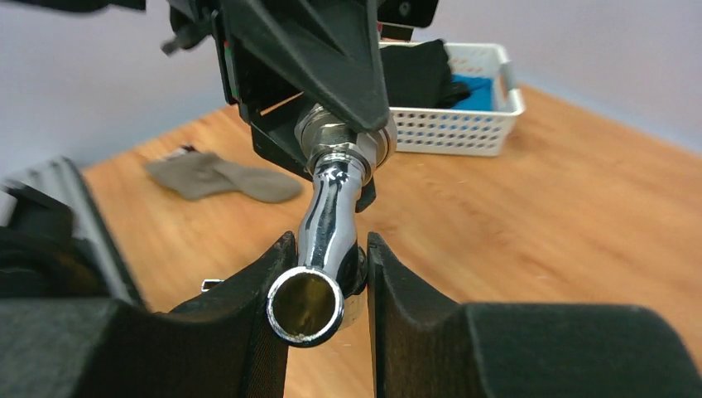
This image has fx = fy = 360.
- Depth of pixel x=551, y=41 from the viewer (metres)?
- 0.610 metres.
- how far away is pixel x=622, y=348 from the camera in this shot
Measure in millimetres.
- 32 millimetres.
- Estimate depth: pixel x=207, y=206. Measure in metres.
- 0.495 metres.
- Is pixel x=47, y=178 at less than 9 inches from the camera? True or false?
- False.
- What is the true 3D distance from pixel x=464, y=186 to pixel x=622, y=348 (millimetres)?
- 488 millimetres.
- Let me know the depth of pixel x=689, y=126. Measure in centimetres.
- 52.2 centimetres.
